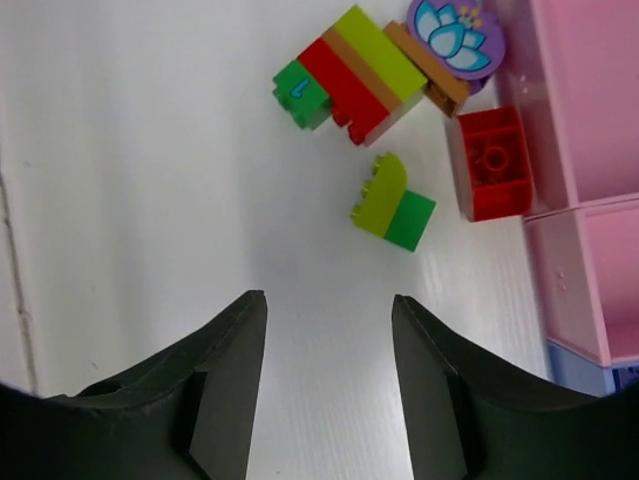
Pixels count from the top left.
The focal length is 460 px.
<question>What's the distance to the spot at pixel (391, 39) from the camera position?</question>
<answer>0.269 metres from the camera.</answer>
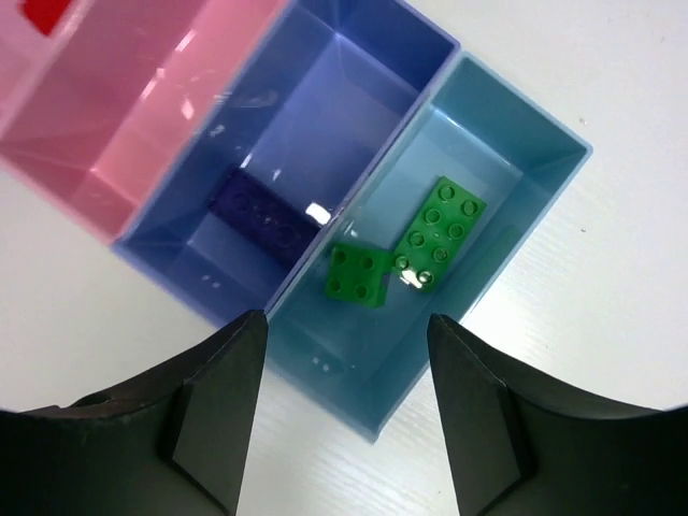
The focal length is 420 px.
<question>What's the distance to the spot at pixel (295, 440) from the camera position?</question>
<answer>0.266 metres from the camera.</answer>
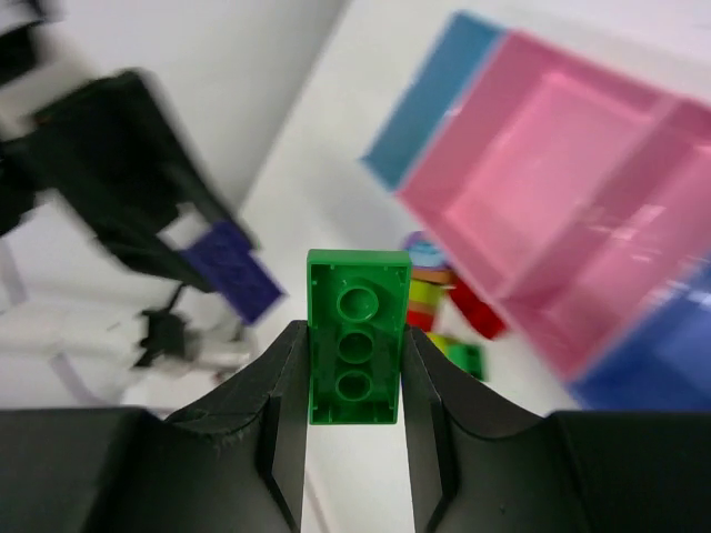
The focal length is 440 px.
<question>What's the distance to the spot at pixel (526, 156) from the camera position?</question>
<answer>0.390 metres from the camera.</answer>
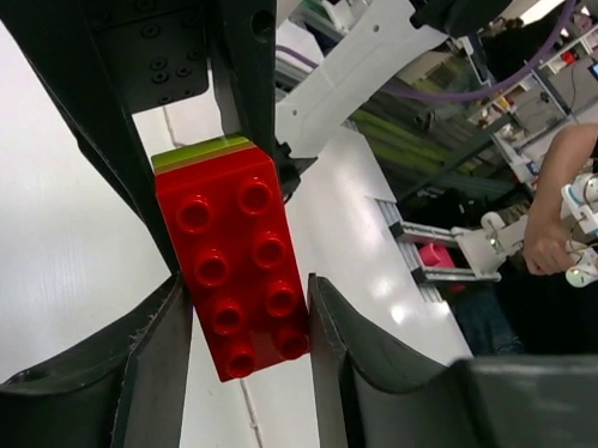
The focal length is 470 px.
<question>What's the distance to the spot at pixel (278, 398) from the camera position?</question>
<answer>0.544 metres from the camera.</answer>
